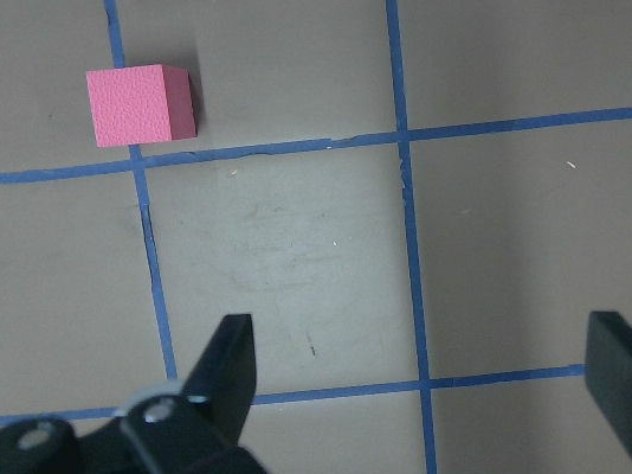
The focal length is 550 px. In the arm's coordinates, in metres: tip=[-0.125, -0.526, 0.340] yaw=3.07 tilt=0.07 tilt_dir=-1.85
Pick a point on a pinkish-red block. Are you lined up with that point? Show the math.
Pinkish-red block: pixel (140, 103)
Where the gripper would land: (396, 177)
Error right in the image ≈ -0.199 m
Error up in the image ≈ 0.069 m
Image right, in the arm's axes = (cos(yaw), sin(yaw)) = (cos(3.07), sin(3.07)) = (-0.997, 0.072)
Image up, in the arm's axes = (-sin(yaw), cos(yaw)) = (-0.072, -0.997)
Move = error right * image right + error up * image up = -0.199 * (-0.997, 0.072) + 0.069 * (-0.072, -0.997) = (0.193, -0.083) m
Target = tip + move = (-0.125, -0.526) + (0.193, -0.083) = (0.068, -0.609) m
Distance to move = sqrt(0.193^2 + (-0.083)^2) = 0.210 m
Lined up (within 0.02 m)? 0.210 >= 0.02, so no
